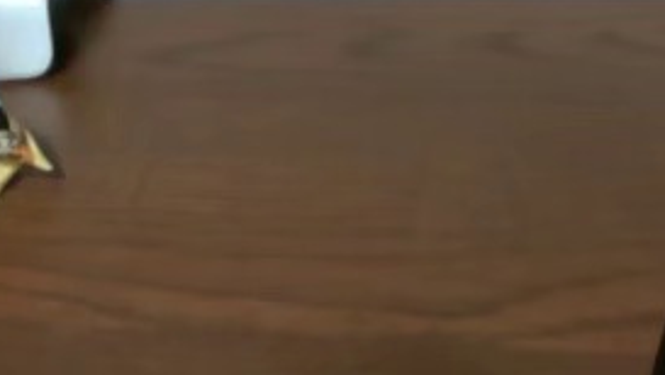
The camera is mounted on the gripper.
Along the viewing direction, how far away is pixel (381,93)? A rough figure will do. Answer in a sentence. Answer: The camera sees pixel (381,93) at a depth of 48 centimetres.
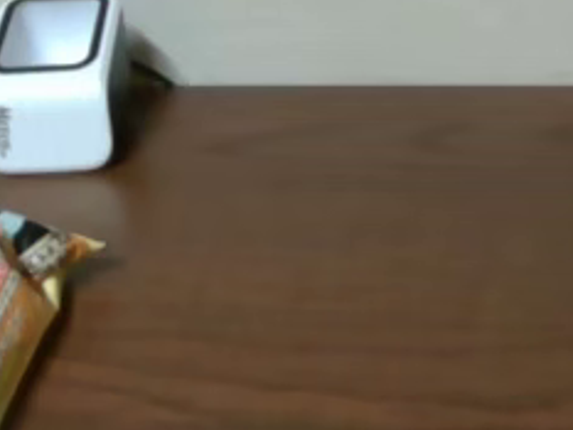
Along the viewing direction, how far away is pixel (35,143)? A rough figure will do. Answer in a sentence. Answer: The camera sees pixel (35,143) at a depth of 51 centimetres.
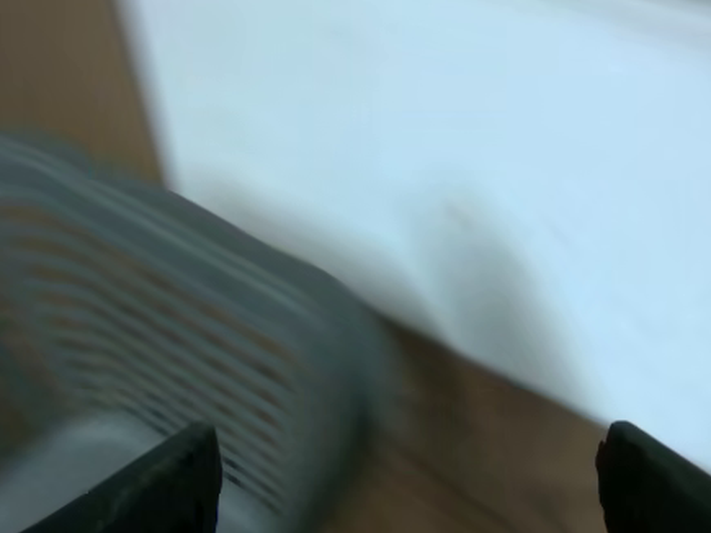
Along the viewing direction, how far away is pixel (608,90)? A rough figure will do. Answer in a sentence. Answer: The camera sees pixel (608,90) at a depth of 32 centimetres.
